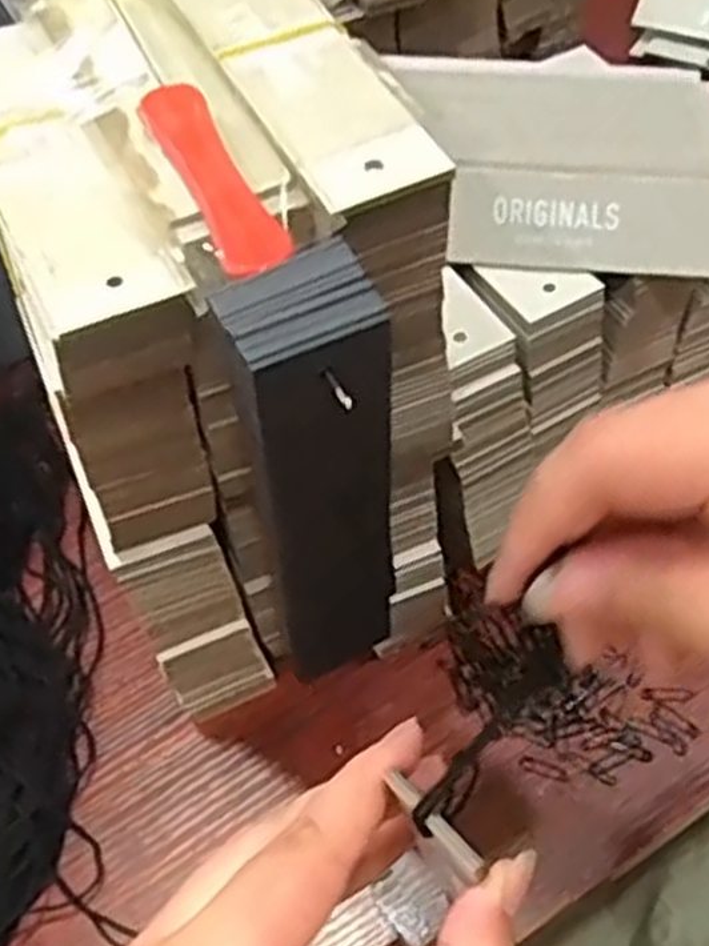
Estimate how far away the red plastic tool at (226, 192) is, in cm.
24.0
